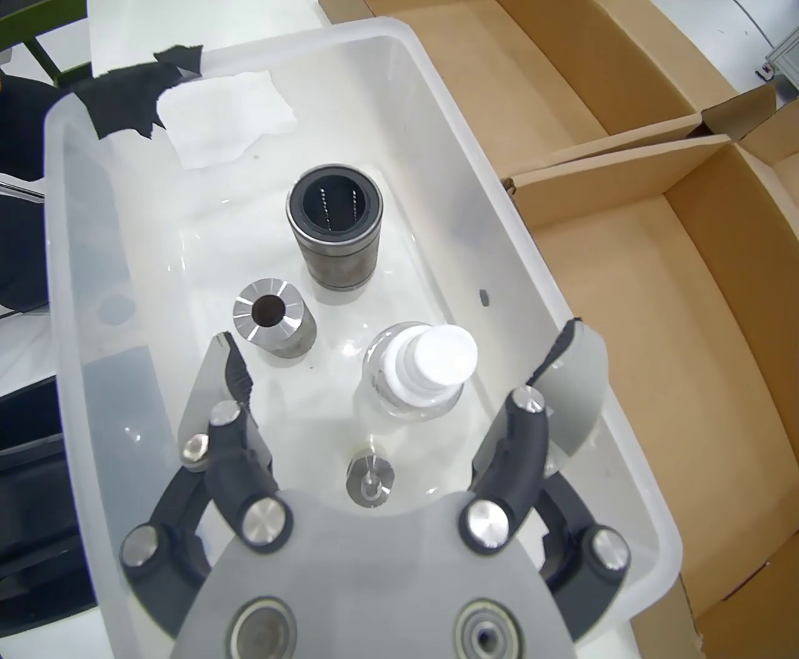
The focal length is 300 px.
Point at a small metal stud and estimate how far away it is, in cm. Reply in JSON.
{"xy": [370, 478], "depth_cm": 14.9}
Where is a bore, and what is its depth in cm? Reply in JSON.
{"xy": [271, 315], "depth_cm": 17.1}
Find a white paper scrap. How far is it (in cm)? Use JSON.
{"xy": [218, 128], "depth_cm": 17.9}
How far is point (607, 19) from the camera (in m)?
0.234
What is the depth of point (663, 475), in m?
0.194
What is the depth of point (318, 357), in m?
0.208
